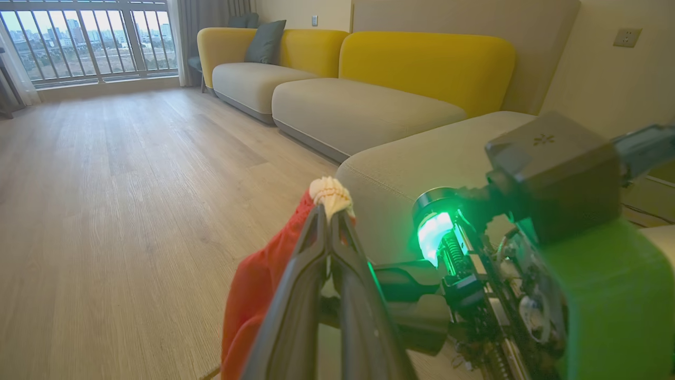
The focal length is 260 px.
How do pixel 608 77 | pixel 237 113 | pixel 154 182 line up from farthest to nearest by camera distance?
pixel 237 113 → pixel 608 77 → pixel 154 182

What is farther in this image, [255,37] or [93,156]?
[255,37]

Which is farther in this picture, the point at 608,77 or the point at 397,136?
the point at 608,77

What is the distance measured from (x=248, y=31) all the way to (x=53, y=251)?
106.54 inches

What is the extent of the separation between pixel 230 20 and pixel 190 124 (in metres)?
2.201

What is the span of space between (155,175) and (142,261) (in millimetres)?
656

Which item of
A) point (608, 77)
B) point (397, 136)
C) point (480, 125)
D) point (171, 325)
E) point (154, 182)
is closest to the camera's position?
point (171, 325)

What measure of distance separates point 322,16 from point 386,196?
259.8 cm

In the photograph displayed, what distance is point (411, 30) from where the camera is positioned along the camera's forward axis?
2.038 m

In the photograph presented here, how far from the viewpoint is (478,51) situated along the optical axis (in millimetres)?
1475

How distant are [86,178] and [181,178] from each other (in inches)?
19.19

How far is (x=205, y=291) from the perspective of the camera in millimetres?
740

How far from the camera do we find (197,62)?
3.189 metres

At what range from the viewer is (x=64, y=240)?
2.913 ft

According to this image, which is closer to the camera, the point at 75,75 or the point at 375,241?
the point at 375,241

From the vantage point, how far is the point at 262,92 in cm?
193.5

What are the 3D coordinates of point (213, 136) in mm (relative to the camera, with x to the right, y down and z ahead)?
(-865, -326, 1833)

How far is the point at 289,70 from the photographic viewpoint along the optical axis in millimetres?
2194

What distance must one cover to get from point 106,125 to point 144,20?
84.36 inches

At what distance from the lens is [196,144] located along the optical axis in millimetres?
1702

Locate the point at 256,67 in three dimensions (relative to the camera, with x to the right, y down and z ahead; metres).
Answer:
(-0.718, -1.046, 2.333)

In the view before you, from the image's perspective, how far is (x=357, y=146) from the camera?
50.21 inches

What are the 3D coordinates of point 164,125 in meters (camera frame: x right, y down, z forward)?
(-1.356, -0.451, 2.023)
